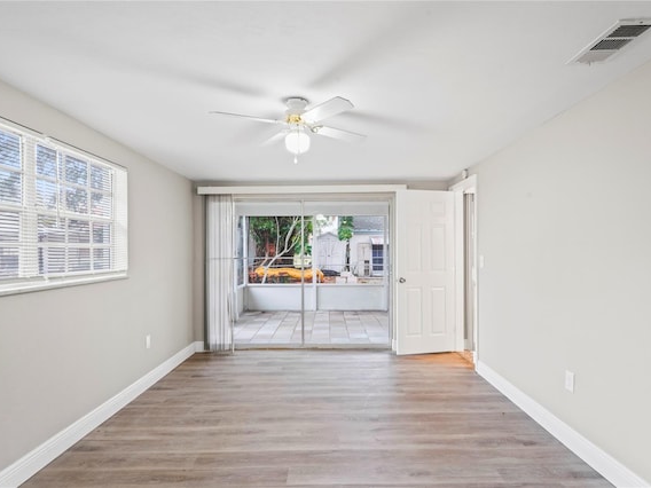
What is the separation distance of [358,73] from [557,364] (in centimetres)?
233

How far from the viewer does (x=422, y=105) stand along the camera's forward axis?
2.26 m

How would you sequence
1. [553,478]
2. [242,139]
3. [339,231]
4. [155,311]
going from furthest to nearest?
[339,231] > [155,311] > [242,139] > [553,478]

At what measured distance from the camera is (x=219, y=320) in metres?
4.66

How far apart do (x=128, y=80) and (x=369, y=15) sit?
1.34 m

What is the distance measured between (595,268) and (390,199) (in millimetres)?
2763

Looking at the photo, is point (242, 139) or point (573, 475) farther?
point (242, 139)

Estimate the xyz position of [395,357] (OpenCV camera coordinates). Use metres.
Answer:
(0.85, 1.36, 4.29)

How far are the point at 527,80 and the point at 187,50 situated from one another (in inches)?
68.5

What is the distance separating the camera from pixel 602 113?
81.3 inches

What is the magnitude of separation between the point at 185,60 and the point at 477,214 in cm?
311

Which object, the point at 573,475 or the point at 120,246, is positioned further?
the point at 120,246

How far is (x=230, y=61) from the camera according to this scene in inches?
68.6

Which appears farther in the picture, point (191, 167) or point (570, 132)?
point (191, 167)

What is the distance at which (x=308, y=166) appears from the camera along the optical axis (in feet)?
12.7

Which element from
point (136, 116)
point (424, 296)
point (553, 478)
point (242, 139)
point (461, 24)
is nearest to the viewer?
point (461, 24)

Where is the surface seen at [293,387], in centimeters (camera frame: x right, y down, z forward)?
(-29, 135, 340)

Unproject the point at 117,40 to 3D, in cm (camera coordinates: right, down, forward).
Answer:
(-90, -88, 158)

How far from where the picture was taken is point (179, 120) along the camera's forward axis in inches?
99.7

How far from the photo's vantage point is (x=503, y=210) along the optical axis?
324 cm

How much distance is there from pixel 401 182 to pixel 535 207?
207cm

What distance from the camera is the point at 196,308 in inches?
186

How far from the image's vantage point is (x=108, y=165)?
290 centimetres
